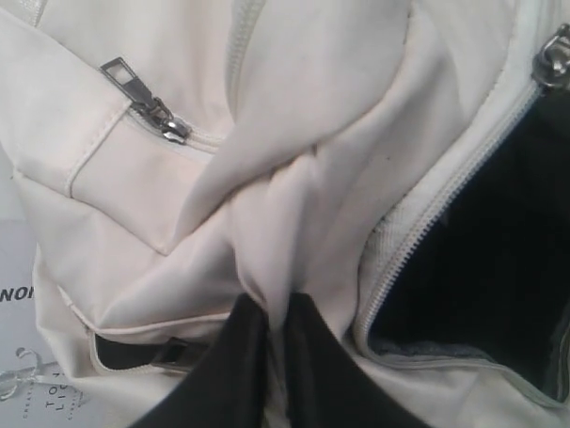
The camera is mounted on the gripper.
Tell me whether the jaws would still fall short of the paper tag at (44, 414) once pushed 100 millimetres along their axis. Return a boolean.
False
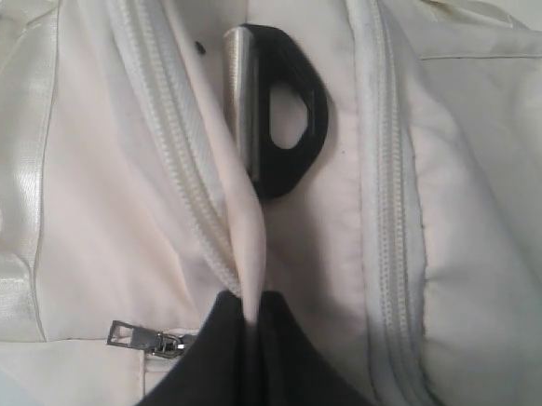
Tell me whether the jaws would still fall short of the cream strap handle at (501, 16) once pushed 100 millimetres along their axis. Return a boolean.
True
